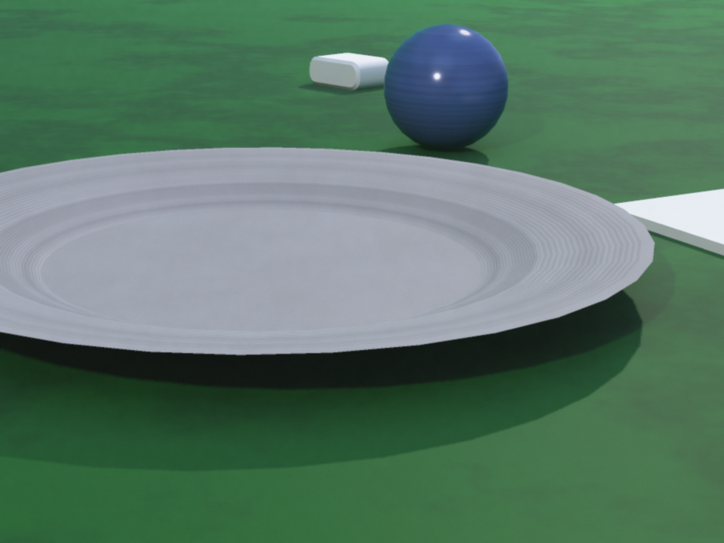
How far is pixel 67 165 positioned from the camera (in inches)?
17.17

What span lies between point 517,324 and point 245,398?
0.199 ft

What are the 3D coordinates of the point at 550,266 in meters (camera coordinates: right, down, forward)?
(0.049, -0.001, 0.345)

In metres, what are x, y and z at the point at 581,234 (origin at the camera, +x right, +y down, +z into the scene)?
(0.061, -0.010, 0.371)

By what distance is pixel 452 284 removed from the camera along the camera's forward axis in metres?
0.35

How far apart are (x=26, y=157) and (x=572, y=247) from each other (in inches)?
9.85

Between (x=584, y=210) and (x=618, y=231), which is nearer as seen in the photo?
(x=618, y=231)

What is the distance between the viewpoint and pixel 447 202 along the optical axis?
0.42m

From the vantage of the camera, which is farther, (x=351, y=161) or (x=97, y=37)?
(x=97, y=37)

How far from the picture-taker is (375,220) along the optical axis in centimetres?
41.6

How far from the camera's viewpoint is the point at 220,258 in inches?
14.67

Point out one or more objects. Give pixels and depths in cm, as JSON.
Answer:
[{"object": "ball", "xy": [446, 87], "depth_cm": 51.7}, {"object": "plate", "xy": [299, 250], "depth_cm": 38.1}]

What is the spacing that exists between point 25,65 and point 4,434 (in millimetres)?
541

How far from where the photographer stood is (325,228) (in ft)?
1.33

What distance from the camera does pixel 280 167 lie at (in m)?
0.45

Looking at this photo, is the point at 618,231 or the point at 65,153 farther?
the point at 65,153

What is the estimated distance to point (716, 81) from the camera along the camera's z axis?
2.462 ft

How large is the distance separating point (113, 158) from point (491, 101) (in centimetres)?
15.9
